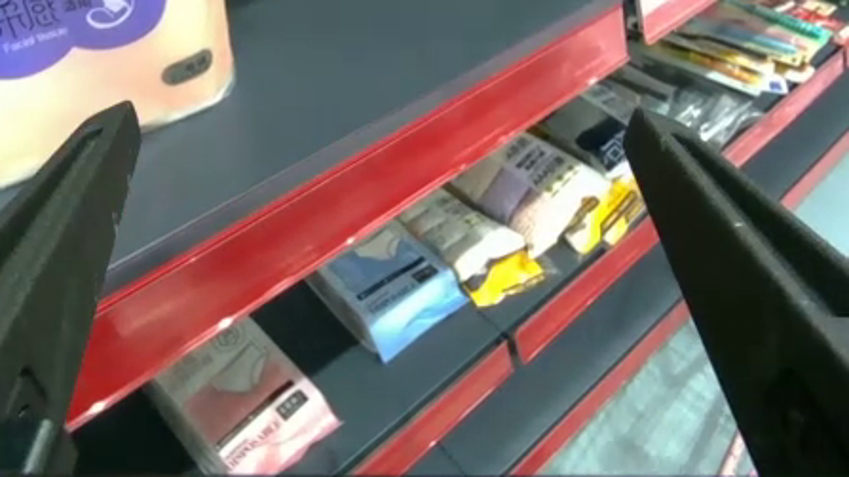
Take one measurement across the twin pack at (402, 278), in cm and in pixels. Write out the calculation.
True size ≈ 12.6 cm
Edge pixels: (344, 322), (435, 255)
Apparent size = √((435 - 344)² + (322 - 255)²) = 113 px
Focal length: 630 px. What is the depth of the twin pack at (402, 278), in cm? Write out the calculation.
Distance from the camera = focal length × true size / apparent size = 630 × 12.6 / 113 = 70.2 cm
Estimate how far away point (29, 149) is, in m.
0.279
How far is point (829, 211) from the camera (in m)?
1.489
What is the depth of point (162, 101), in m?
0.298
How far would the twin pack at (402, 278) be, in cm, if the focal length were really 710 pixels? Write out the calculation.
Distance from the camera = focal length × true size / apparent size = 710 × 12.6 / 113 = 79.2 cm
